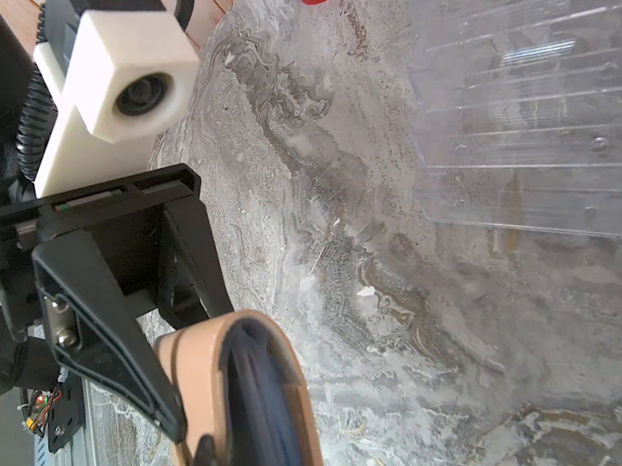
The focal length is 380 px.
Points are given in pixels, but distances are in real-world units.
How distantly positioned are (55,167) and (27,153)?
2.4cm

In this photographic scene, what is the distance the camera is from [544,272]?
9.49 inches

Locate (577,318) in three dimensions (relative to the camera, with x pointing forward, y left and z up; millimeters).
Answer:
(227, -129, -41)

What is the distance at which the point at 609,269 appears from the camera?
0.23 m

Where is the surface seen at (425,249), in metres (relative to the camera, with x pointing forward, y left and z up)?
(0.279, -0.073, -0.011)

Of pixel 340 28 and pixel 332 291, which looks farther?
pixel 340 28

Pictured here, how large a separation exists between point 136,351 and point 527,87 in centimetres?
28.7

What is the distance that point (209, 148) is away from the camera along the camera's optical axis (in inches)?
18.45

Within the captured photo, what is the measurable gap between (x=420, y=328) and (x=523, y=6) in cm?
22.4

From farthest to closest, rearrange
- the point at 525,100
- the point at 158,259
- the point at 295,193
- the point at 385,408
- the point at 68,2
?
the point at 295,193
the point at 525,100
the point at 385,408
the point at 158,259
the point at 68,2

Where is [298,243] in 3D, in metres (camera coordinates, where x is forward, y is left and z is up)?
(0.337, 0.014, -0.009)

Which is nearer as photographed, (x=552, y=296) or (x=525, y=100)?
(x=552, y=296)

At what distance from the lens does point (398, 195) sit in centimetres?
30.5

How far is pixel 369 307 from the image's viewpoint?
0.927ft

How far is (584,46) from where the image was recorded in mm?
278

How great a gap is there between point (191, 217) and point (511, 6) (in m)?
0.29

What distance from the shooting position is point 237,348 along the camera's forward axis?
0.10 metres

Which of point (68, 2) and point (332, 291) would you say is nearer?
point (68, 2)

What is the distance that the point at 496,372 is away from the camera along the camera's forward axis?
233 mm

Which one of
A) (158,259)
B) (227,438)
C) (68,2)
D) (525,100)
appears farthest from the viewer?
(525,100)

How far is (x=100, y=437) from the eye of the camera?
14.99 inches

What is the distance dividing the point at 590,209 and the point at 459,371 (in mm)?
106

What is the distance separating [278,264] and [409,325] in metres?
0.12
